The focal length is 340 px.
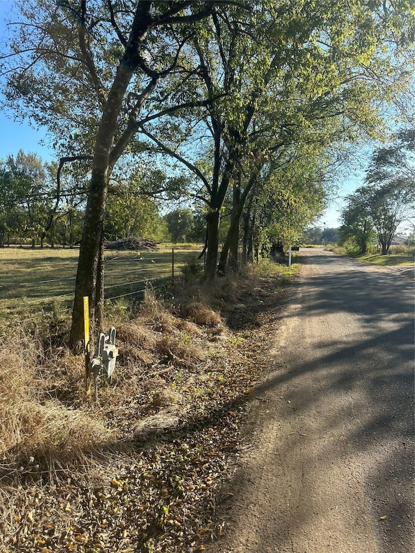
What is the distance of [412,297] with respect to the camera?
1134cm

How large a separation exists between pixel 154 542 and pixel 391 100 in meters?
10.3

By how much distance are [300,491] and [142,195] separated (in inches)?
309

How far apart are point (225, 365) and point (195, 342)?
0.85 m

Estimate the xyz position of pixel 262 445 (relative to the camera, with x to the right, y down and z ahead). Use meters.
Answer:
(0.58, 1.77, 3.53)

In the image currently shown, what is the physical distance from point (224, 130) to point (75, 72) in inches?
171

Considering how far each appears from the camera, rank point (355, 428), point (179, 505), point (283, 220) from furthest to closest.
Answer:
point (283, 220) > point (355, 428) > point (179, 505)

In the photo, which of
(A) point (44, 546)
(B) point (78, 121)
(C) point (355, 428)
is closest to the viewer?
(A) point (44, 546)

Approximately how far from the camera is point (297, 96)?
998 centimetres

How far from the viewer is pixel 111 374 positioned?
176 inches

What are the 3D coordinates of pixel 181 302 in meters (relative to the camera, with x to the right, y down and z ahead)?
(-0.63, 0.63, 8.20)

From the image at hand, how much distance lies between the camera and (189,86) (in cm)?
747

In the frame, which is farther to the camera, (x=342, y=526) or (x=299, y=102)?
(x=299, y=102)

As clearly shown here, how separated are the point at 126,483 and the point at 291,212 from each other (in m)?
15.4

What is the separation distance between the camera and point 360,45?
236 inches

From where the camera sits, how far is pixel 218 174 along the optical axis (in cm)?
1153

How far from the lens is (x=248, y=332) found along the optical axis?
794 centimetres

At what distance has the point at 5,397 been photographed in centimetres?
320

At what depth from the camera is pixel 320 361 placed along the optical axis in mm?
5746

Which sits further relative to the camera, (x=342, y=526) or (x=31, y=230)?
(x=31, y=230)

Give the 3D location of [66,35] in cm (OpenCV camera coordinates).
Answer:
(-248, -422, 589)

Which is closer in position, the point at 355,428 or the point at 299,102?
the point at 355,428

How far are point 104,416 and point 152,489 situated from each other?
1.18 m
